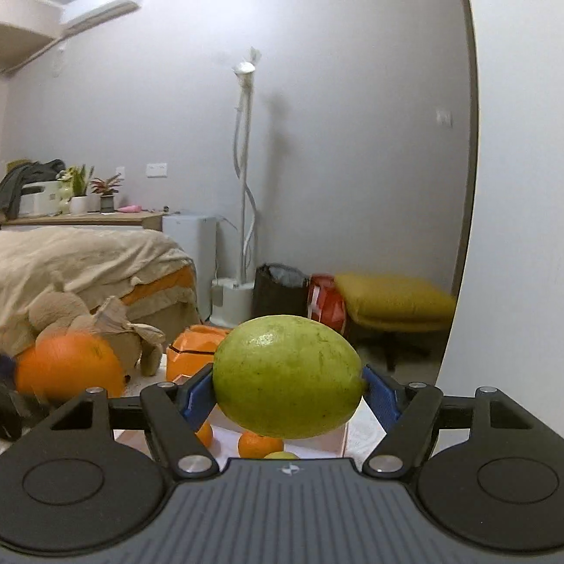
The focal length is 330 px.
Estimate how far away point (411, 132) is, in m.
1.574
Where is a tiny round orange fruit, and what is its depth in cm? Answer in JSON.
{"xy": [254, 445], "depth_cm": 29.4}
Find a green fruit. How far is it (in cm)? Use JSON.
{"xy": [285, 375], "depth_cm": 10.6}
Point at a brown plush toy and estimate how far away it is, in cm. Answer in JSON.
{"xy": [59, 312], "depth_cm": 40.3}
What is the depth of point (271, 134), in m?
1.699
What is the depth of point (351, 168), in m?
1.688
